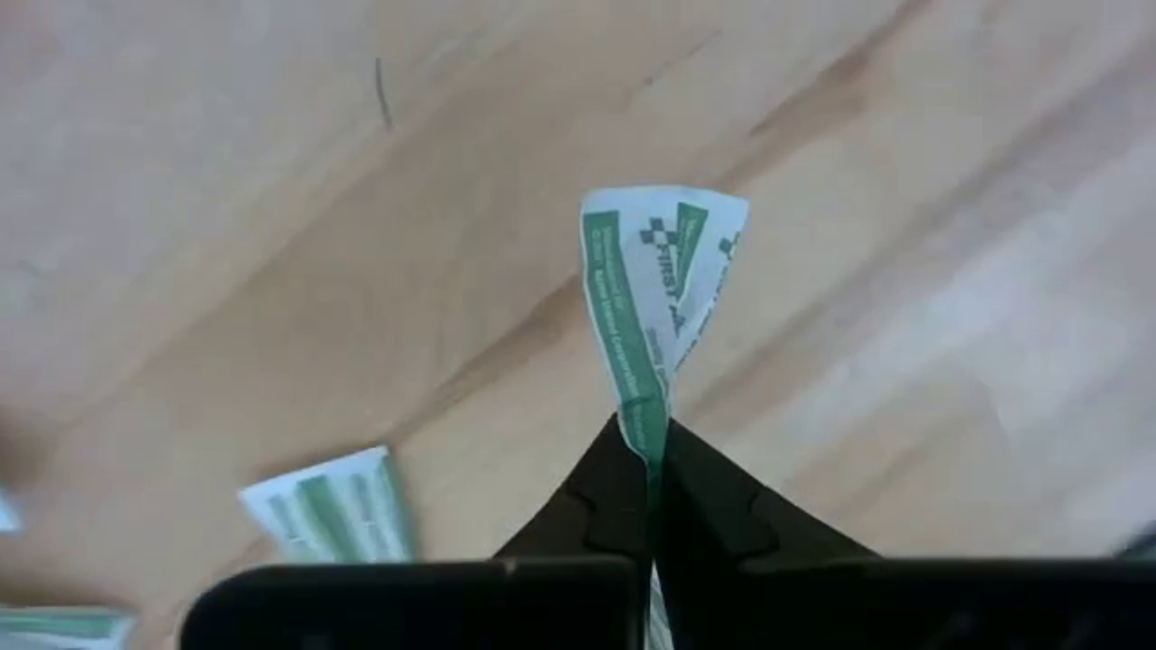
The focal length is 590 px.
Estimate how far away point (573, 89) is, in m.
0.121
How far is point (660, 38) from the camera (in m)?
0.121
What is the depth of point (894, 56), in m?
0.133
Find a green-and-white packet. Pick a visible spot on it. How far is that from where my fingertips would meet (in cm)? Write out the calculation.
Where the fingertips would meet: at (637, 433), depth ~ 11.0 cm
Green-and-white packet: at (327, 508), depth ~ 14.5 cm
Forward = object depth - fingertip depth = 14.5 - 11.0 = 3.5 cm
Right of the fingertips ~ -7.3 cm
Down from the fingertips ~ 2.5 cm
Total distance = sqrt(forward**2 + right**2 + down**2) = sqrt(3.5**2 + (-7.3)**2 + 2.5**2) = 8.5 cm
